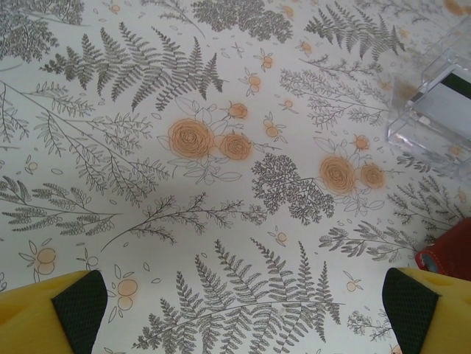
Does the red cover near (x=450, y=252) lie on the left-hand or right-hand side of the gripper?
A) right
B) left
A
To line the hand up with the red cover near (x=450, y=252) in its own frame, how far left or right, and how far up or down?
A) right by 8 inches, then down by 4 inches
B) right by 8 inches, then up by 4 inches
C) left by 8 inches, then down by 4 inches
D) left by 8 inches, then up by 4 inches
A
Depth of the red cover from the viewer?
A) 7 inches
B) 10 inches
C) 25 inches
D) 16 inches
B
